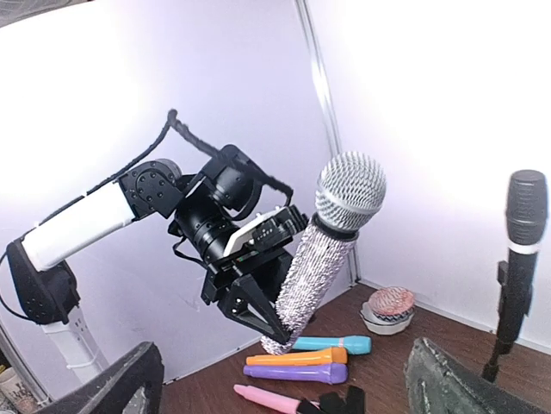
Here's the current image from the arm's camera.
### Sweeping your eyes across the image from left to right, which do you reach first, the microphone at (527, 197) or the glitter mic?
the glitter mic

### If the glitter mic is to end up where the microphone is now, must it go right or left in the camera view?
right

